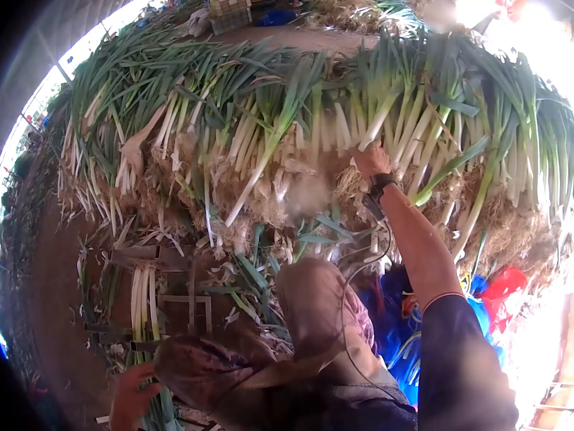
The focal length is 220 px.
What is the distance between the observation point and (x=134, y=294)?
65.4cm

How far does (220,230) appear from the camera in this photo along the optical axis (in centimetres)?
79.3

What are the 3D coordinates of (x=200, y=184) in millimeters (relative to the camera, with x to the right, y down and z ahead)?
(-313, -111, 743)

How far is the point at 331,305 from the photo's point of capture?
38.7cm

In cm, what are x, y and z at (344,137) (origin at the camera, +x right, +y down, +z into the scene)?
(16.2, -22.9, 59.7)

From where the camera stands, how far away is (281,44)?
1.611 meters

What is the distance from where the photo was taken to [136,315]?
607 millimetres

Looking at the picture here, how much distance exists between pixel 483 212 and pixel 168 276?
47.80 inches

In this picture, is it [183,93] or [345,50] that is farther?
[345,50]

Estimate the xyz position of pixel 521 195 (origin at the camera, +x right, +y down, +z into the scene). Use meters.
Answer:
(0.665, -0.065, 0.355)

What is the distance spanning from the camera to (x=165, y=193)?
0.847m

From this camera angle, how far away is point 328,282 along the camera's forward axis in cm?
40.5

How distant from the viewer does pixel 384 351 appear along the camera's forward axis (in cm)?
56.3

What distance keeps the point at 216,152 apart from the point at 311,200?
361mm

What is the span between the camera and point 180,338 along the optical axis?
427 mm

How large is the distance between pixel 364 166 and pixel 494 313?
83.7cm

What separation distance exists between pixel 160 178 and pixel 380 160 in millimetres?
818

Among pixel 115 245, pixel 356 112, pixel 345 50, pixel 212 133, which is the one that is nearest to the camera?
pixel 356 112

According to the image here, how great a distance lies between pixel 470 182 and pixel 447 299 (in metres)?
0.434

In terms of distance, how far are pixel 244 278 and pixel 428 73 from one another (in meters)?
0.997

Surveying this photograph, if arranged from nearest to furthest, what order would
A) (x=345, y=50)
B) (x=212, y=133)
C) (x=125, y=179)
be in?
(x=212, y=133)
(x=125, y=179)
(x=345, y=50)

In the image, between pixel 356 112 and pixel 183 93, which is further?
pixel 183 93

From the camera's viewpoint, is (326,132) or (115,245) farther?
(115,245)
